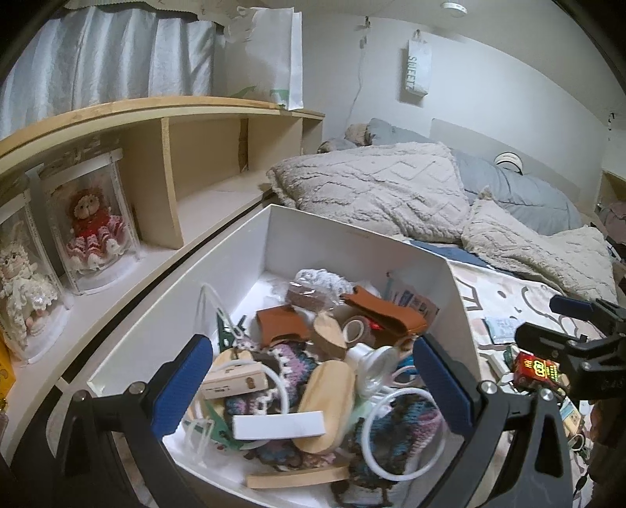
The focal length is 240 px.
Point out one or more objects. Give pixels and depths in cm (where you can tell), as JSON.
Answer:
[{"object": "white ring", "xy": [403, 433]}, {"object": "brown leather strap", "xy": [385, 314], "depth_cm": 25.1}, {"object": "tape roll", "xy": [356, 328], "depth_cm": 26.5}]

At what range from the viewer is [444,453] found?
0.13m

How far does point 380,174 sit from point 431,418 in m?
0.61

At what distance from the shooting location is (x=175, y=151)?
1.875ft

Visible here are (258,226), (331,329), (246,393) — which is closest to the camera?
(246,393)

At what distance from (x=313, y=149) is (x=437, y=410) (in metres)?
1.28

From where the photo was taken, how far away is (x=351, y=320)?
275 mm

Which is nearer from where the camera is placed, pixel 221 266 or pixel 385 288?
pixel 221 266

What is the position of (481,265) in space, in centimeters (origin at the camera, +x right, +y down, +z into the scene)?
(43.6, -0.7, 50.1)

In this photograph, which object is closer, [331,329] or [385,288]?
[331,329]

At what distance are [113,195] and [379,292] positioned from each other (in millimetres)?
460

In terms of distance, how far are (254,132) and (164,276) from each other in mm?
780

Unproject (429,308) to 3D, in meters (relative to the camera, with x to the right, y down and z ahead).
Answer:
(0.147, 0.050, 0.269)

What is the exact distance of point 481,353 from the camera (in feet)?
0.98

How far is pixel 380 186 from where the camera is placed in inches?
22.91

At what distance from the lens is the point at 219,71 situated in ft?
1.91

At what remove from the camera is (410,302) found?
11.61 inches

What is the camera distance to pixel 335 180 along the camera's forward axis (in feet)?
1.77
